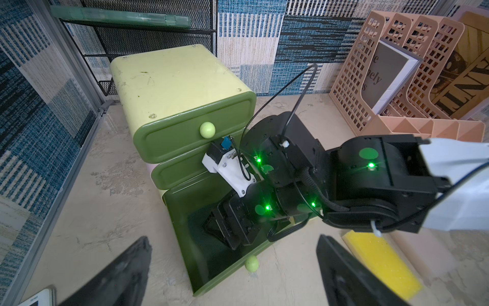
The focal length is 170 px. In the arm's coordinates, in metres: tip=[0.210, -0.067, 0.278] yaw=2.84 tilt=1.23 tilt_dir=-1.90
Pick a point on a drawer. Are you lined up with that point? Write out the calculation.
Drawer: at (170, 136)
Spot straight below the gripper: (224, 298)
Gap right in the image ≈ -0.091 m
Gap up in the image ≈ 0.157 m
Image right, in the arm's axes = (cos(yaw), sin(yaw)) = (cos(2.84), sin(2.84)) = (-0.955, 0.297)
Image up, in the arm's axes = (-sin(yaw), cos(yaw)) = (-0.297, -0.955)
Move = gap right × image right + gap up × image up = -0.091 × (-0.955, 0.297) + 0.157 × (-0.297, -0.955) = (0.040, -0.177) m
Target = tip + move = (0.210, -0.067) + (0.040, -0.177) = (0.250, -0.244) m
Length of the move = √(0.040² + (-0.177)²) = 0.181 m
Lined up (within 0.02 m)? 0.181 ≥ 0.02, so no
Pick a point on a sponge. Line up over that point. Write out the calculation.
Sponge: at (370, 249)
Spot straight below the gripper: (224, 298)
Gap right in the image ≈ 0.284 m
Gap up in the image ≈ 0.070 m
Image right, in the arm's axes = (cos(yaw), sin(yaw)) = (cos(2.84), sin(2.84)) = (-0.955, 0.297)
Image up, in the arm's axes = (-sin(yaw), cos(yaw)) = (-0.297, -0.955)
Move = gap right × image right + gap up × image up = 0.284 × (-0.955, 0.297) + 0.070 × (-0.297, -0.955) = (-0.292, 0.017) m
Target = tip + move = (0.210, -0.067) + (-0.292, 0.017) = (-0.082, -0.050) m
Length of the move = √((-0.292)² + 0.017²) = 0.292 m
Lined up to begin with (within 0.02 m)? 0.292 ≥ 0.02, so no
